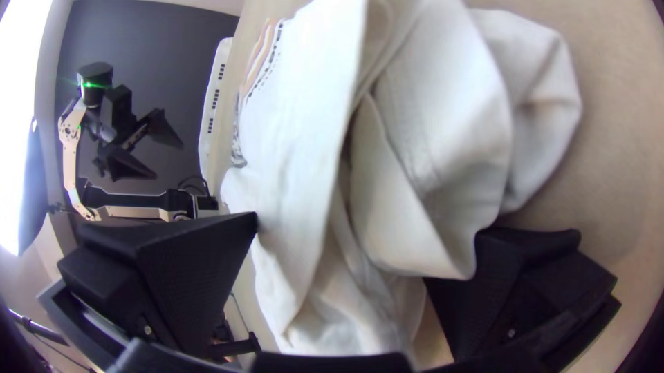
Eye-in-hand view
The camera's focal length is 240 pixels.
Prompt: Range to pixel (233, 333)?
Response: 50.7 centimetres

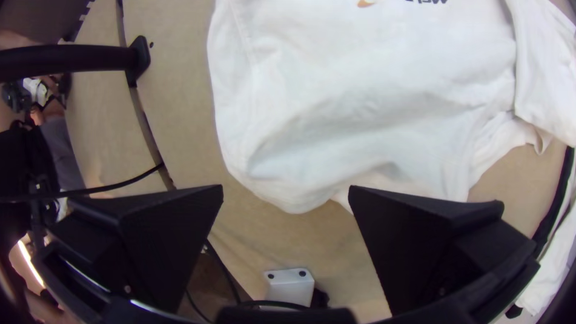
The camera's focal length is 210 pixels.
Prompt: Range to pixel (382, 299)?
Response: 20.3 centimetres

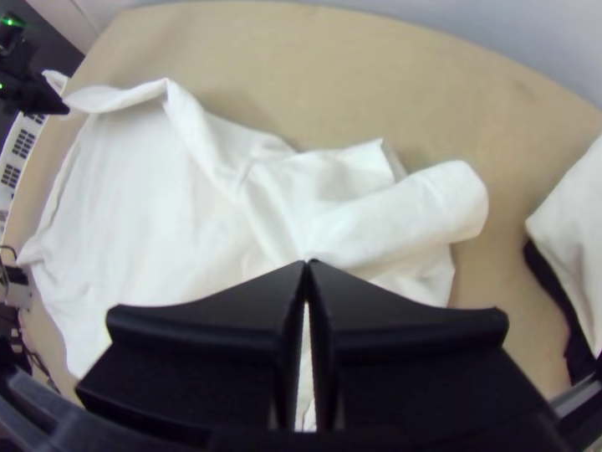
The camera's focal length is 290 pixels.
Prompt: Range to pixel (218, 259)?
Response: 27.7 centimetres

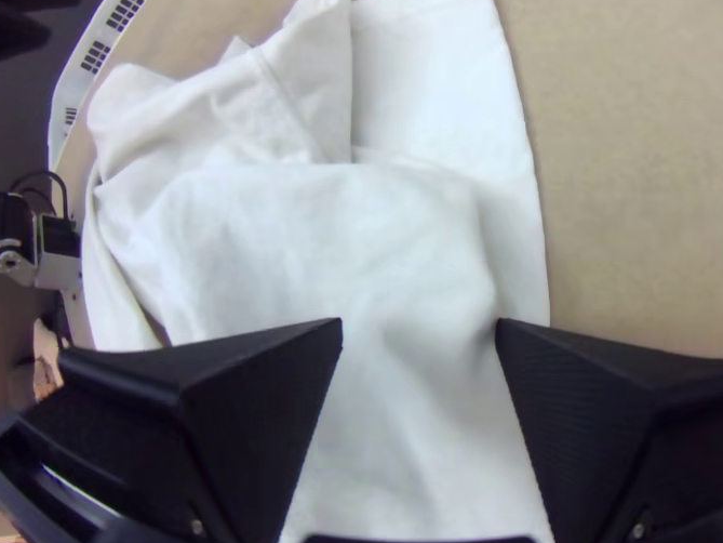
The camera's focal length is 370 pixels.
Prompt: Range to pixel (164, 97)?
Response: 13.9 centimetres

